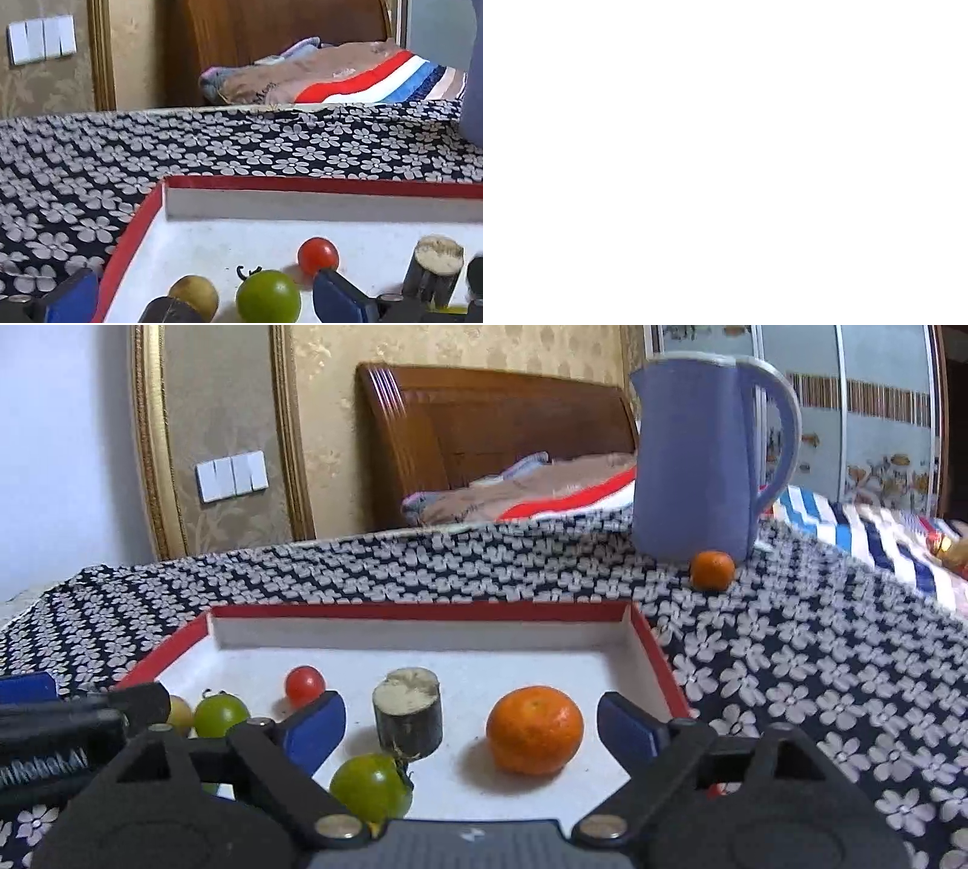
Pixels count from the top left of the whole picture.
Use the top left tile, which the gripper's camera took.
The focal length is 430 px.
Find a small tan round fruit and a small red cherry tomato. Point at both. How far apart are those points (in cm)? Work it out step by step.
Small tan round fruit: at (194, 293), depth: about 21.8 cm
Small red cherry tomato: at (318, 255), depth: about 25.9 cm
Offset in the image plane: about 7.7 cm
Depth offset = 25.9 - 21.8 = 4.1 cm
Distance = sqrt(offset in the image plane^2 + depth offset^2) = sqrt(7.7^2 + 4.1^2) = 8.7 cm
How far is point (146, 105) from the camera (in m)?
1.27
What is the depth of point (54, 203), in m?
0.37
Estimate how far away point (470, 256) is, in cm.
27.2
